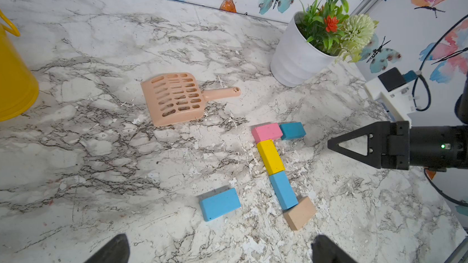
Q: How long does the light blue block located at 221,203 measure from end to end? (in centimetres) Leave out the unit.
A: 6.0
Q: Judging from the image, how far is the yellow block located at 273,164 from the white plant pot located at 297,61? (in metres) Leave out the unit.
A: 0.226
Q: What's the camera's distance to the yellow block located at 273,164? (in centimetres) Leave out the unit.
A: 34.1
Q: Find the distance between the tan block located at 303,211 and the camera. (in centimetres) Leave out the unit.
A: 32.4
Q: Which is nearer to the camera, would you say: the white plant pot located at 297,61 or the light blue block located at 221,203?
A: light blue block
